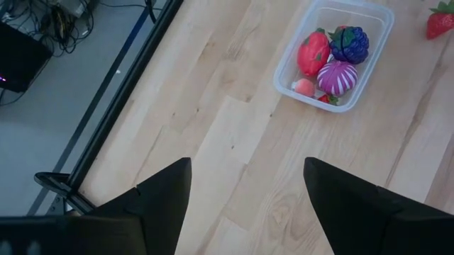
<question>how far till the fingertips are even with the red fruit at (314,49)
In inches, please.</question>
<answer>That'd be 10.5 in.</answer>
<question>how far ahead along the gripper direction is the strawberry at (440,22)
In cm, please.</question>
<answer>25.7 cm ahead.</answer>
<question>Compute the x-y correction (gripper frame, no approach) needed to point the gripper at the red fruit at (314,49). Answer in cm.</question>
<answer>It's 11.7 cm to the right and 5.1 cm up.</answer>
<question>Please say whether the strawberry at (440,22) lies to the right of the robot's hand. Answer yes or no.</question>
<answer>Yes</answer>
